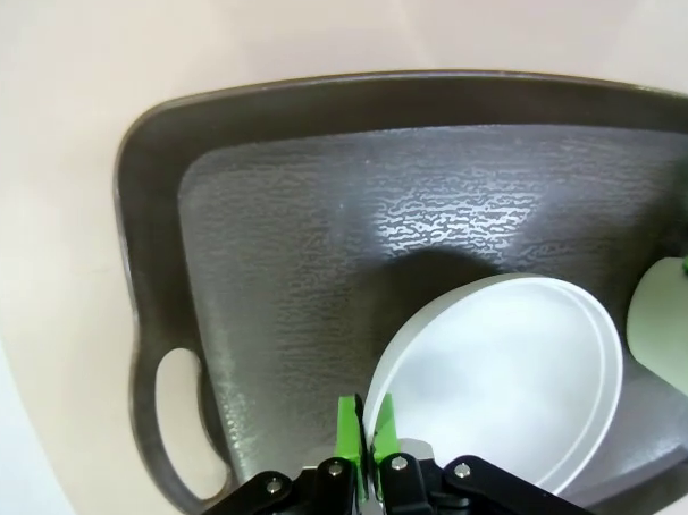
* **the white bowl @ x=505, y=376 depth:** 170 millimeters
* **pixel x=280, y=187 to the white bowl @ x=505, y=376 straight line:** 129 millimeters
* **measured depth of pixel x=280, y=187:** 172 millimeters
